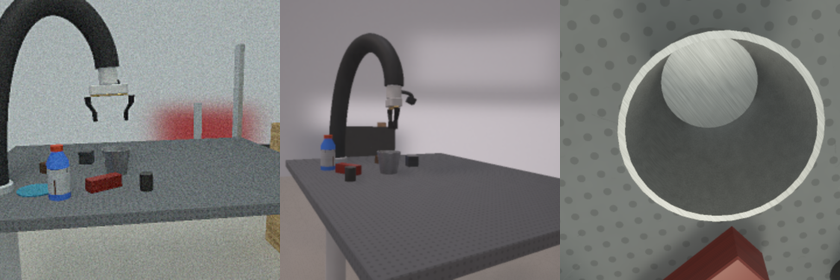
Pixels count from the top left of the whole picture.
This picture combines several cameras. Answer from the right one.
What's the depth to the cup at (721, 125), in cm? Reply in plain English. The cup at (721, 125) lies at roughly 27.0 cm from the camera.
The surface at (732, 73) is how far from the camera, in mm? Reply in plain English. From the lens, the surface at (732, 73) is about 257 mm away.
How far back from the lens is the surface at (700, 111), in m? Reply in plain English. Relative to the camera, the surface at (700, 111) sits at a depth of 0.265 m.
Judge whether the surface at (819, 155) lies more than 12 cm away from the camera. Yes
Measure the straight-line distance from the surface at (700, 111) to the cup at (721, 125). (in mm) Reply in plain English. Measured in 3D, the distance from the surface at (700, 111) to the cup at (721, 125) is 15 mm.
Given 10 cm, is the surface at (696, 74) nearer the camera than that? No
